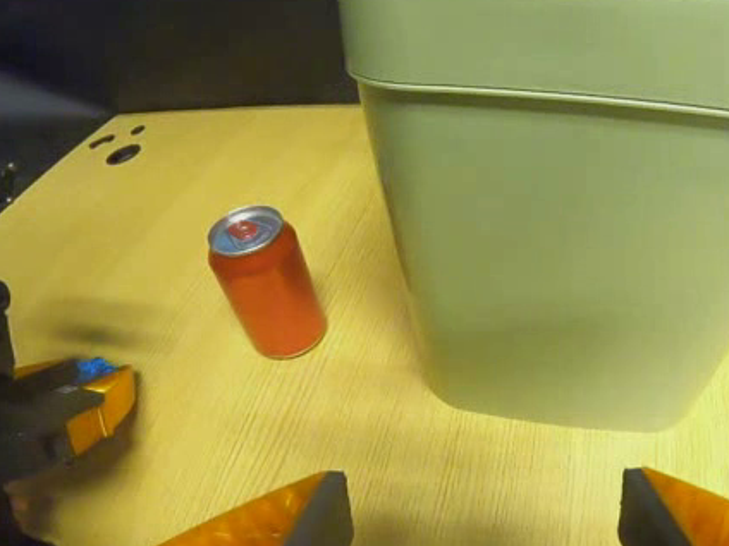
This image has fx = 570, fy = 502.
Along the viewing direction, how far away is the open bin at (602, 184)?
183 mm

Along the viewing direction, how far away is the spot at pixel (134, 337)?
459 mm

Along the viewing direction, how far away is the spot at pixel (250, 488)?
329 mm

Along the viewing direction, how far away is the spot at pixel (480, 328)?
273 mm

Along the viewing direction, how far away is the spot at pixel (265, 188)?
599 mm

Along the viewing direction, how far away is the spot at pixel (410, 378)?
373 mm

